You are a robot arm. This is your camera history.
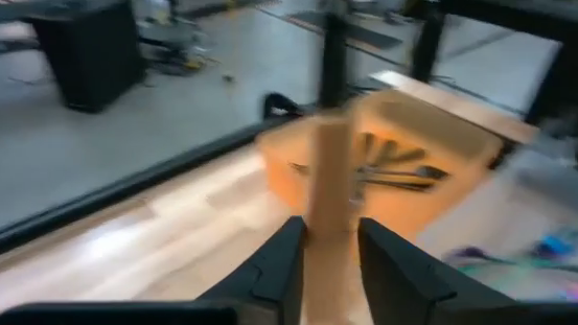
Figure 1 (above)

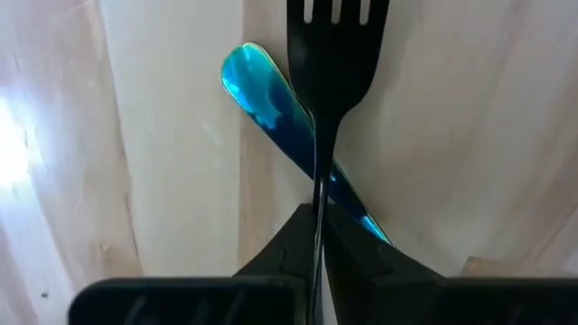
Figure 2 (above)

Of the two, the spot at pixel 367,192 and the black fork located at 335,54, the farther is the spot at pixel 367,192.
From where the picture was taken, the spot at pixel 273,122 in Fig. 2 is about 0.1 m away.
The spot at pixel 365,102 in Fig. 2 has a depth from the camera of 0.1 m.
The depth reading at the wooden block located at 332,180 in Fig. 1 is 0.1 m.
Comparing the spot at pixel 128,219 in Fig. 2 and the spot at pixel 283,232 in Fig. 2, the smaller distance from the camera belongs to the spot at pixel 283,232 in Fig. 2.
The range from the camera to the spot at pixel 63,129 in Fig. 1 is 2.1 m.
